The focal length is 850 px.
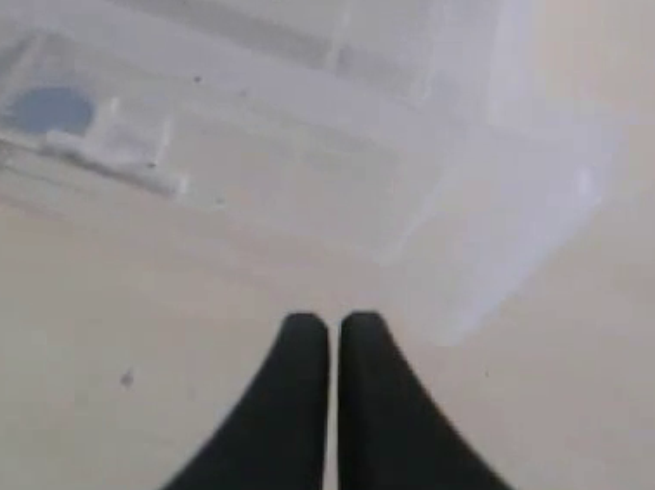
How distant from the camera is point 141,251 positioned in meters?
0.352

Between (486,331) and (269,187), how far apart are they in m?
0.114

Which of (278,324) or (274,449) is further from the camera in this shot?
(278,324)

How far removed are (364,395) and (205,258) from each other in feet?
0.881

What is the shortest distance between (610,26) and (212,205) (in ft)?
0.986

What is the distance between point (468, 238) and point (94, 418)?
181mm

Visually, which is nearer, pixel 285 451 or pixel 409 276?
pixel 285 451

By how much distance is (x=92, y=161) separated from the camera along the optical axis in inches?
14.70

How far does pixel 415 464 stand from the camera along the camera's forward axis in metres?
0.082

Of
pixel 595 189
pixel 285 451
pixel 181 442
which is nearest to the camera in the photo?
pixel 285 451

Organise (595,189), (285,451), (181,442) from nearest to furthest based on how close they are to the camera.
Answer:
(285,451) → (181,442) → (595,189)

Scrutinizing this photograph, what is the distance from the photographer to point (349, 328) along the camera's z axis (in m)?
0.114

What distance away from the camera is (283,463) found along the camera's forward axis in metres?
0.082

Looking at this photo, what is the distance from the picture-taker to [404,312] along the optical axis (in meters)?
0.364

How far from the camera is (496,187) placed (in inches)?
16.52

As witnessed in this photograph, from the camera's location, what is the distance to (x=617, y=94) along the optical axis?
0.487 meters

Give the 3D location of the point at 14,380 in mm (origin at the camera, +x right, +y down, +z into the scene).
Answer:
(-109, 46, 311)

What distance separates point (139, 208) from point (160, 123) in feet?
0.161

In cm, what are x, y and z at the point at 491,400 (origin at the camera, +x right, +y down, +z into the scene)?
(6.5, 6.1, 34.9)

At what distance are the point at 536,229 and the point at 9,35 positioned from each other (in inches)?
10.41

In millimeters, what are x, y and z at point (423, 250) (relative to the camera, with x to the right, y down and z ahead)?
(43, 2, 386)

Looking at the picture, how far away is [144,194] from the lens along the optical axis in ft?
1.214
